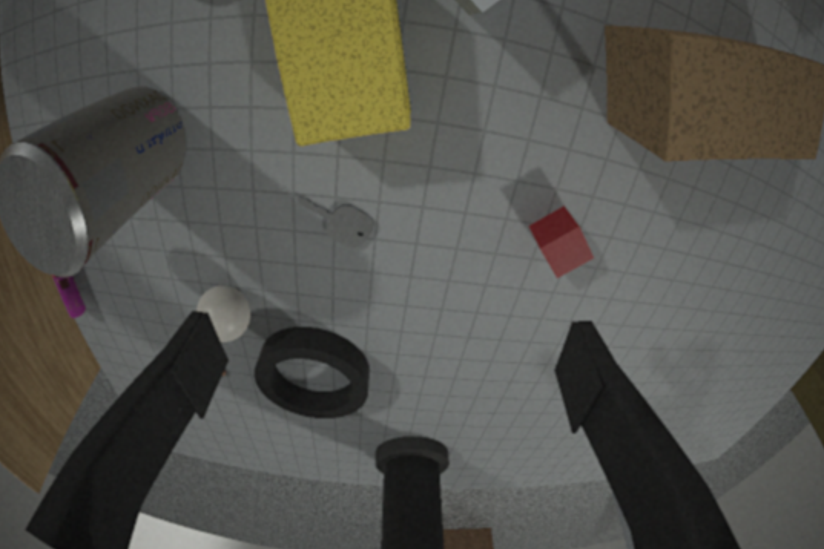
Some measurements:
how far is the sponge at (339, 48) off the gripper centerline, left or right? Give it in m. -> left 0.027 meters
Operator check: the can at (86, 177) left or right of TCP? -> left
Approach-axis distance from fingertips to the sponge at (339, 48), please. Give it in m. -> 0.105 meters
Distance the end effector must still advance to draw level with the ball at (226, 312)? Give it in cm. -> 11.2 centimeters
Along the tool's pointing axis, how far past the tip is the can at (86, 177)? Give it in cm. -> 4.8 centimeters
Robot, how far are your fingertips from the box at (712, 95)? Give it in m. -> 0.181 meters
